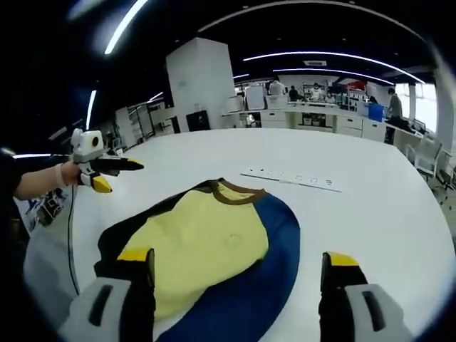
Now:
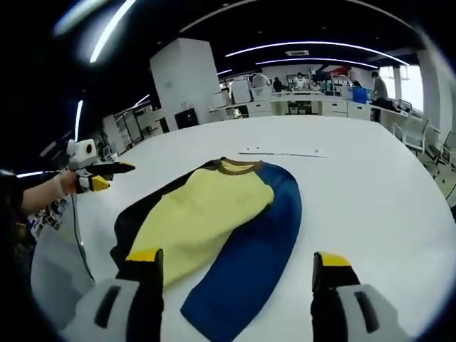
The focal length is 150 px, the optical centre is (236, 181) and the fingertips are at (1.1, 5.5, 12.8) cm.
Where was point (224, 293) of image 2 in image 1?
out of view
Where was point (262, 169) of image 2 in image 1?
[262, 203]
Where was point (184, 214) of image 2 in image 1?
[167, 246]
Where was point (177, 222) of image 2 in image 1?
[158, 255]
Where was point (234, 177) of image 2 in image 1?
[229, 206]
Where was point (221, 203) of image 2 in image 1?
[208, 242]
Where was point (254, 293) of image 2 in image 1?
out of view
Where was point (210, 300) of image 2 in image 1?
out of view
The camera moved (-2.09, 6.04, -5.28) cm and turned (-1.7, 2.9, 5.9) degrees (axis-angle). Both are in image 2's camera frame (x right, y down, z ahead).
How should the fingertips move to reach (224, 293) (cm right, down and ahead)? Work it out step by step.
In image 1: out of view, so can't triangulate
Depth ≈ 14.6 cm
Right of the camera ≈ -1.5 cm
Down from the camera ≈ 13.6 cm
From the fingertips = (right, down, depth) - fingertips = (-1.5, 13.6, 14.6) - (1.1, 5.5, 12.8) = (-2.6, 8.1, 1.8) cm
Between the fingers? no
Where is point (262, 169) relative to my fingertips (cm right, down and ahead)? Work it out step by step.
In image 1: (262, 203)
Lens distortion: small
With the camera's turn undone = (262, 203) rotated by (1.7, -2.9, -5.9) degrees = (256, 196)
Disparity in y = 196 - 169 = 27 px
Pixels from centre = 196 - 181 = 15 px
Depth = (focal length × move down - pixels from centre × move ahead) / disparity = (150 × 6.04 - 15 × (-5.28)) / 27 = (906 - (-79.2)) / 27 = 985.2 / 27 = 36.5 cm
Right of the camera = (x - centre x) × depth / focal length = (262 - 236) × 36.5 / 150 = 6.3 cm
Down from the camera = (y - centre y) × depth / focal length = (169 - 181) × 36.5 / 150 = -2.9 cm
From the fingertips = (right, down, depth) - fingertips = (6.3, -2.9, 36.5) - (1.1, 5.5, 12.8) = (5.2, -8.4, 23.7) cm
Between the fingers? no
